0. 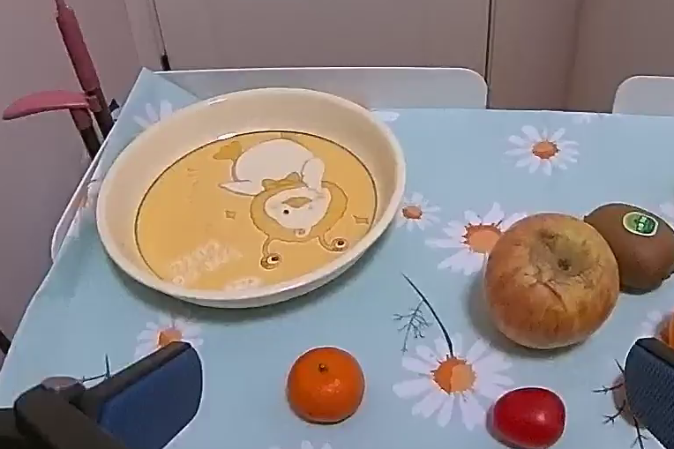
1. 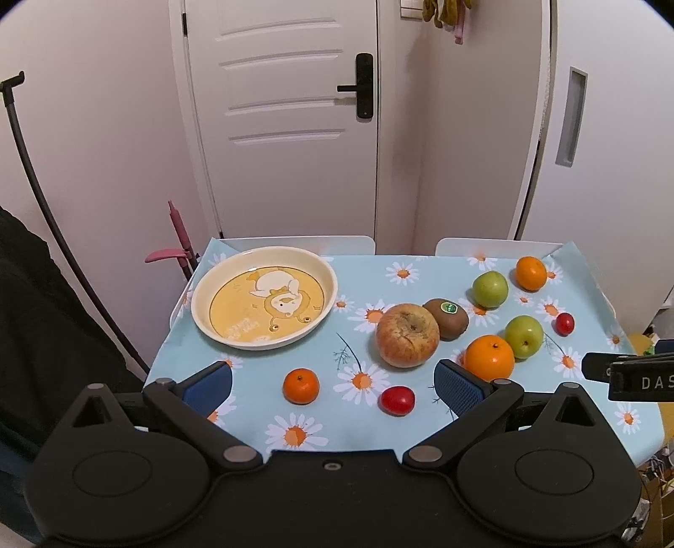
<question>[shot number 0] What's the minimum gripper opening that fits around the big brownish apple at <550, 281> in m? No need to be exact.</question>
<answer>0.07</answer>
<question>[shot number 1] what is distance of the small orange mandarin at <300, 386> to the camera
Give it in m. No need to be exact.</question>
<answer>0.31</answer>
